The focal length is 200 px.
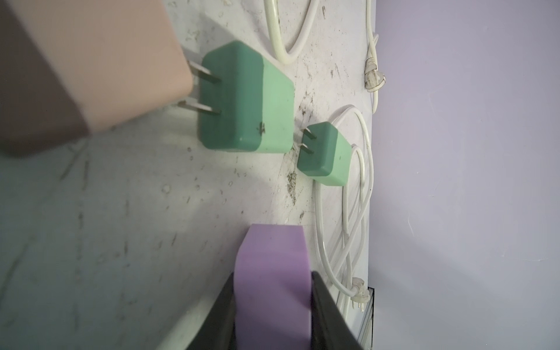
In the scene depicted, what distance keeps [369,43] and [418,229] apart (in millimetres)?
398

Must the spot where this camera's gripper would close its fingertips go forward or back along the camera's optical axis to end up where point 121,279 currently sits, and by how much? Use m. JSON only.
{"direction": "back", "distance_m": 0.024}

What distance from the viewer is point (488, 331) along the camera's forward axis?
41.2cm

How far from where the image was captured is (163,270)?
0.08 meters

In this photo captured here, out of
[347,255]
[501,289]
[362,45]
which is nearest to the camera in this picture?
[347,255]

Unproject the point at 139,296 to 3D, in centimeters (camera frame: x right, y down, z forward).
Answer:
(-5.2, 4.4, 7.5)

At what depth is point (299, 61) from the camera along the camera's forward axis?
16.6 cm

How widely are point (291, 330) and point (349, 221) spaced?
0.811 ft

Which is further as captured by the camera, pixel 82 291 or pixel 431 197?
pixel 431 197

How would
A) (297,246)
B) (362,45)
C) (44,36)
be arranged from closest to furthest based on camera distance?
1. (44,36)
2. (297,246)
3. (362,45)

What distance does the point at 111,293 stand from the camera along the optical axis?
2.68 inches

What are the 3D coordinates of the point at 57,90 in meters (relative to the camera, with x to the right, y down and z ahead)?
(-0.042, -0.015, 0.038)

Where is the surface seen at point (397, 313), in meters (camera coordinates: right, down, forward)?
(0.316, 0.339, 0.504)

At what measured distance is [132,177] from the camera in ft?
0.23

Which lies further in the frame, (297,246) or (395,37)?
(395,37)

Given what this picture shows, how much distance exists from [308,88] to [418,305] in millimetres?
576

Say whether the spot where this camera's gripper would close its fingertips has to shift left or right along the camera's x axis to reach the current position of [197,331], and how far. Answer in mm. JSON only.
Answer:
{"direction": "left", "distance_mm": 37}

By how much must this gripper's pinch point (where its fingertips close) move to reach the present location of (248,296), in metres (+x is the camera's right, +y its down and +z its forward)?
(-0.010, -0.004, -0.015)

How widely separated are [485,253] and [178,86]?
604mm

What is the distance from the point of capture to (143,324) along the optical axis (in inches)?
3.02

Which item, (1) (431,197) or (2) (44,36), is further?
(1) (431,197)

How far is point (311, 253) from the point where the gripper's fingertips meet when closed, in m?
0.12

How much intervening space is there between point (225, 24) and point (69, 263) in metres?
0.11

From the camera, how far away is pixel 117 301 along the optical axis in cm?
7.0

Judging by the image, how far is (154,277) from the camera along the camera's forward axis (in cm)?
7.9

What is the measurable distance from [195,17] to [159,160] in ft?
0.20

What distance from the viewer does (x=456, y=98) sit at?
0.41 m
